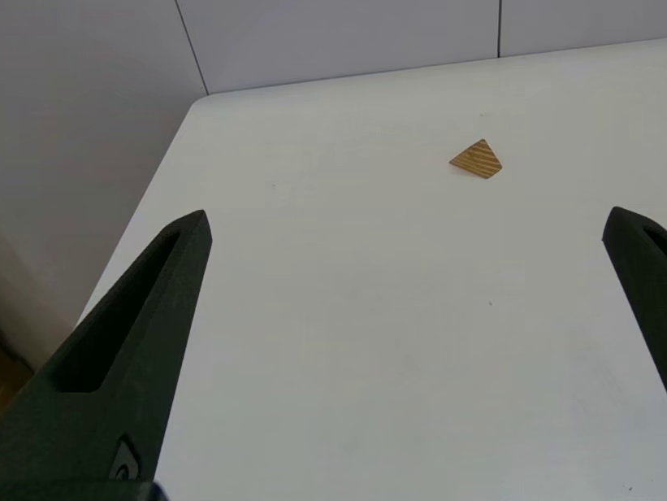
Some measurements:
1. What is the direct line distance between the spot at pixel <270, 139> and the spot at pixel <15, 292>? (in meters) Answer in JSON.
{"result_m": 0.796}
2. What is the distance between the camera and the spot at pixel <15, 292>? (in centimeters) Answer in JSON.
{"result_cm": 111.9}
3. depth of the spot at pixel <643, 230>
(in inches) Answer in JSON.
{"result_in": 4.2}
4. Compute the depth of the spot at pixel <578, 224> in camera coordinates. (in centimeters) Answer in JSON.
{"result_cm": 41.5}
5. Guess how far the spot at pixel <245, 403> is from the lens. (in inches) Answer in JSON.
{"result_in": 13.5}
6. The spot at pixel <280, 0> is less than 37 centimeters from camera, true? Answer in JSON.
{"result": false}
